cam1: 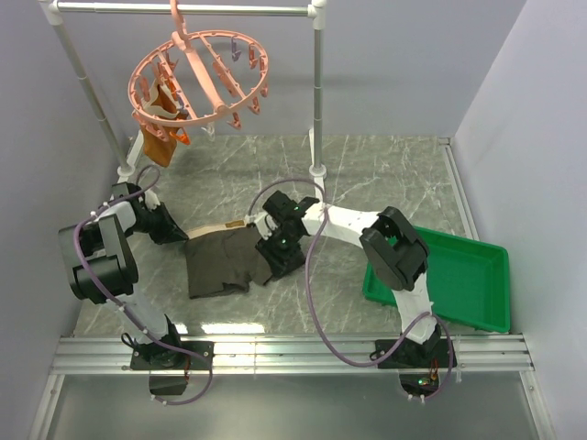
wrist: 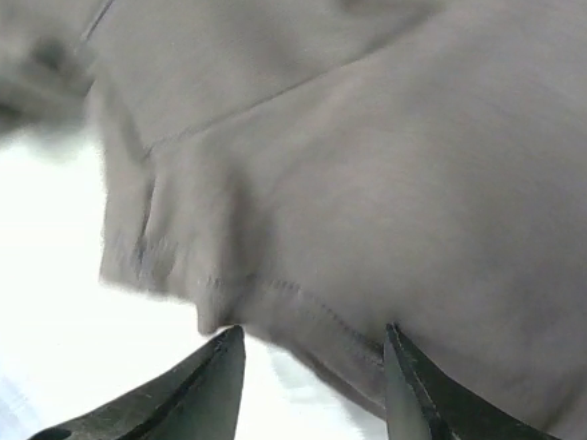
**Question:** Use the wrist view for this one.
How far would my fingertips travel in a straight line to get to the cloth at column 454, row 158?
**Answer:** Roughly 6.3 centimeters.

